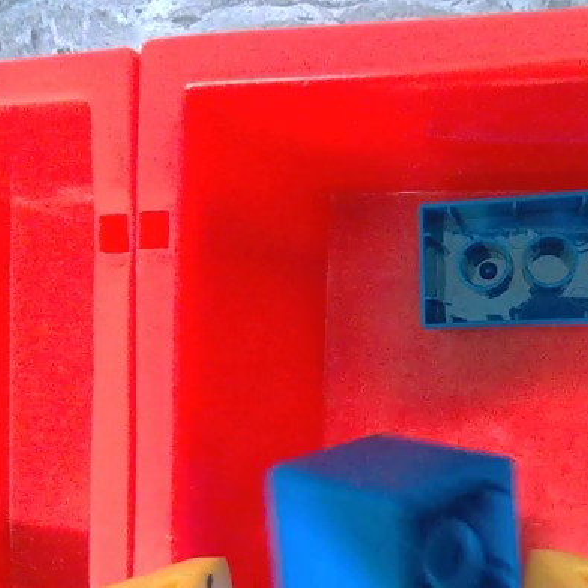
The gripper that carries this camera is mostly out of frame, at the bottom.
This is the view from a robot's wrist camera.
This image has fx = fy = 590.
### distance from fingertips to the upturned blue brick at pixel (519,258)? Measure in centimeters. A rough figure will do. Write numbers in words.
Nine centimetres.

